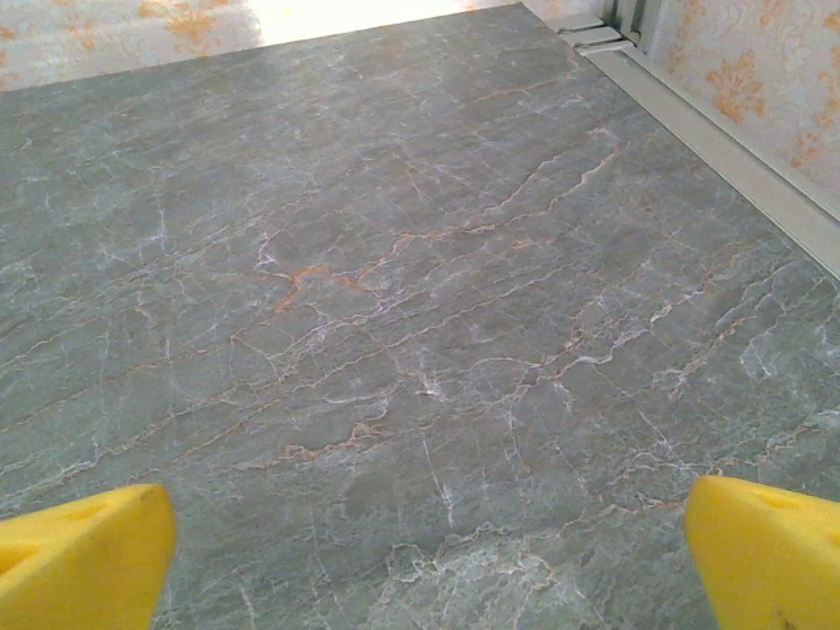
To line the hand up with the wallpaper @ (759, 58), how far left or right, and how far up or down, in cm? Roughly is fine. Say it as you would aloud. twenty-two centimetres to the right; eight centimetres up
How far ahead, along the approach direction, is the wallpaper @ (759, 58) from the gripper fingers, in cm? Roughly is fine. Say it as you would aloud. thirty centimetres
